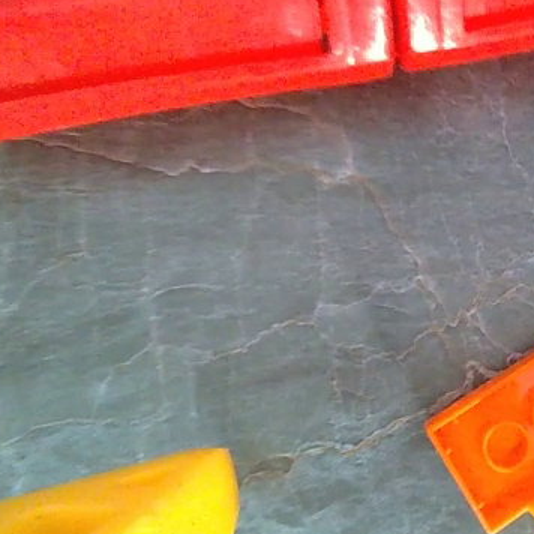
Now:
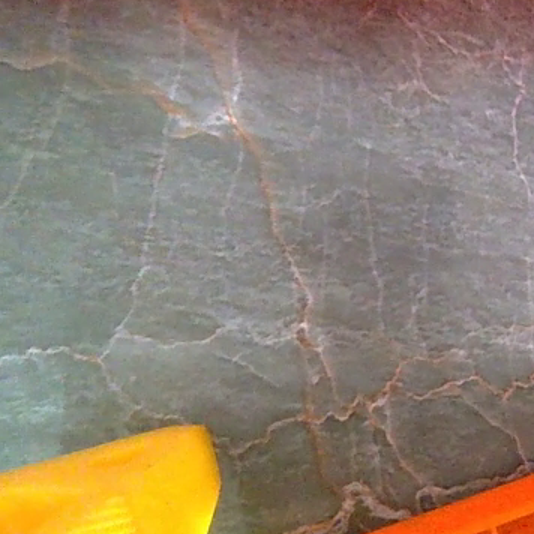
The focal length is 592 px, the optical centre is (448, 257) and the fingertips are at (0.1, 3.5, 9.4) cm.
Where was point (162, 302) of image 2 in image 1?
[338, 282]
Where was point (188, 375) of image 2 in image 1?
[362, 320]
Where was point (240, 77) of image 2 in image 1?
[350, 148]
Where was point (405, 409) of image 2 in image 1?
[488, 312]
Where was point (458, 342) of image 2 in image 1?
[507, 267]
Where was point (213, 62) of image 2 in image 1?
[334, 143]
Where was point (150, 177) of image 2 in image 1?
[315, 214]
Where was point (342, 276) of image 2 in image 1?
[433, 244]
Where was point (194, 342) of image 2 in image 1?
[361, 301]
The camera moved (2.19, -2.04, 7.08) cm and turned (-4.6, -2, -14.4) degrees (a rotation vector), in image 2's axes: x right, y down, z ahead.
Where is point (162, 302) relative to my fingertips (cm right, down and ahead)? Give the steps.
Same point in image 1: (338, 282)
Lens distortion: small
Corrected for the turn = (338, 282) rotated by (4.6, 2, 14.4) degrees = (362, 209)
Disparity in x = 362 - 162 = 200 px
Pixels from centre = 362 - 448 = -86 px
Depth = (focal length * move right - pixels from centre * move ahead) / disparity = (592 * 2.19 - (-86) * 7.08) / 200 = (1296.48 - (-608.88)) / 200 = 1905.36 / 200 = 9.5 cm
Right of the camera = (x - centre x) * depth / focal length = (162 - 448) * 9.5 / 592 = -4.6 cm
Down from the camera = (y - centre y) * depth / focal length = (302 - 257) * 9.5 / 592 = 0.7 cm
From the fingertips = (right, down, depth) - fingertips = (-4.6, 0.7, 9.5) - (0.1, 3.5, 9.4) = (-4.7, -2.8, 0.1) cm
Is that point where the fingertips would close? no
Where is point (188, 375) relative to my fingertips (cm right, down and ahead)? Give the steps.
Same point in image 1: (362, 320)
Lens distortion: small
Corrected for the turn = (362, 320) rotated by (4.6, 2, 14.4) degrees = (376, 252)
Disparity in x = 376 - 188 = 188 px
Pixels from centre = 376 - 448 = -72 px
Depth = (focal length * move right - pixels from centre * move ahead) / disparity = (592 * 2.19 - (-72) * 7.08) / 188 = (1296.48 - (-509.76)) / 188 = 1806.24 / 188 = 9.6 cm
Right of the camera = (x - centre x) * depth / focal length = (188 - 448) * 9.6 / 592 = -4.2 cm
Down from the camera = (y - centre y) * depth / focal length = (375 - 257) * 9.6 / 592 = 1.9 cm
From the fingertips = (right, down, depth) - fingertips = (-4.2, 1.9, 9.6) - (0.1, 3.5, 9.4) = (-4.3, -1.6, 0.2) cm
Is that point where the fingertips would close? maybe
